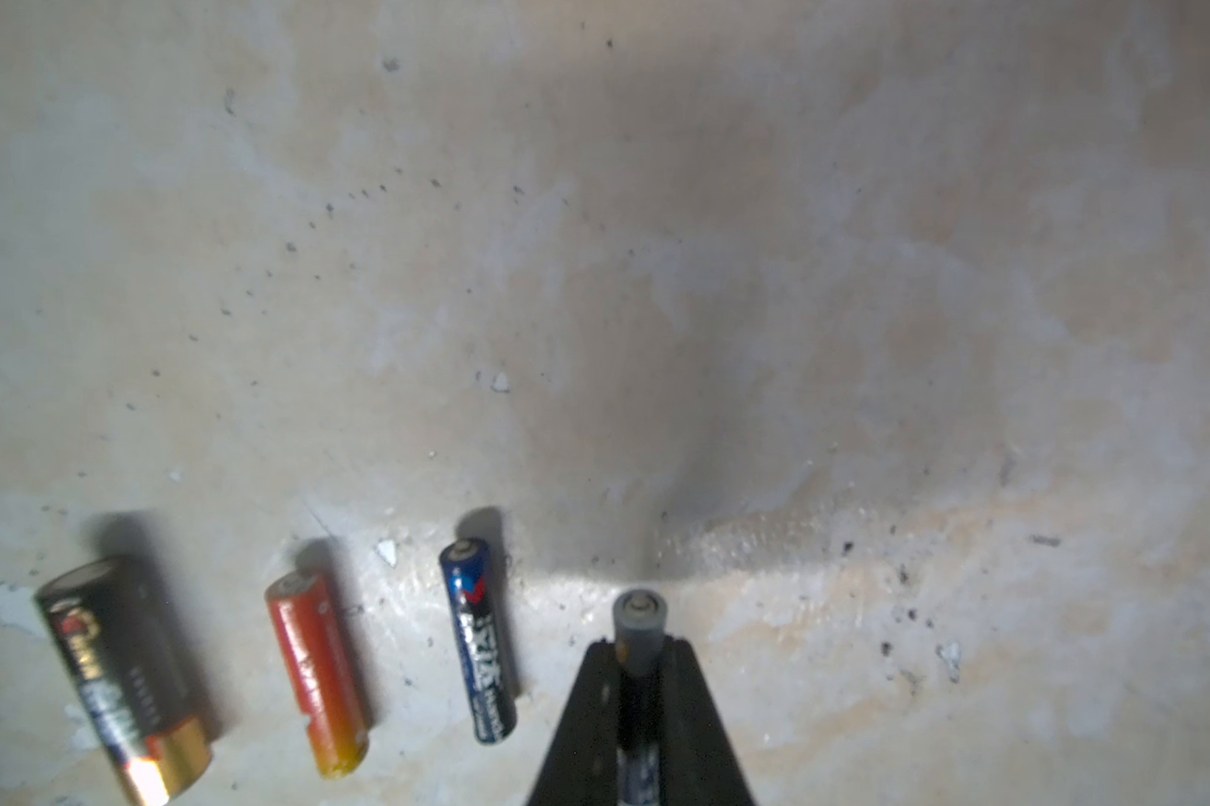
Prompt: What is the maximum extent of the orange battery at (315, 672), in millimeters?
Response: It's about 44 mm long.

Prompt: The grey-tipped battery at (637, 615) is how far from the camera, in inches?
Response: I'd estimate 3.3 in.

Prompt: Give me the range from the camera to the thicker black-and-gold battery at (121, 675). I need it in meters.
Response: Roughly 0.097 m from the viewpoint.

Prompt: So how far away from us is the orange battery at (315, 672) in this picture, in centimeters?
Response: 10.2 cm.

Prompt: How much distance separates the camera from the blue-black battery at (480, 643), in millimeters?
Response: The blue-black battery at (480, 643) sits about 102 mm away.

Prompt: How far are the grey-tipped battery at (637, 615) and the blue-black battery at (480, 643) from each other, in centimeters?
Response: About 3.9 cm.

